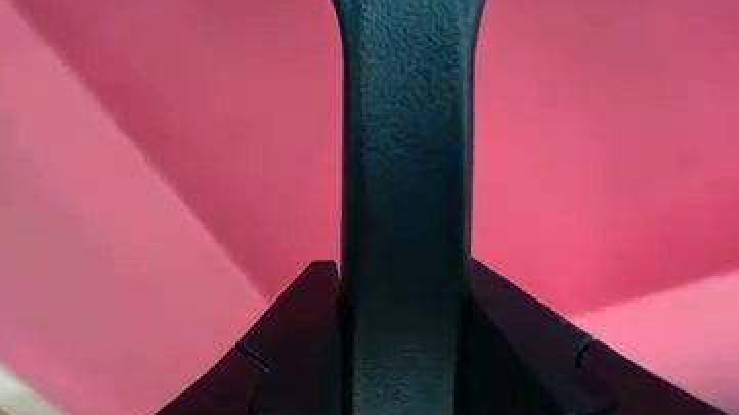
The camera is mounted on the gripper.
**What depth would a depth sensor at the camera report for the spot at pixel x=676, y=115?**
16.1 centimeters

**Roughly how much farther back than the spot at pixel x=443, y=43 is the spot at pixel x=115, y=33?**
7.1 centimeters

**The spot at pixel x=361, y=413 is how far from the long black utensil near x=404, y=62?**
4.6 centimeters

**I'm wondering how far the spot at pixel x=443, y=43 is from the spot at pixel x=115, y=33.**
10.1 centimeters

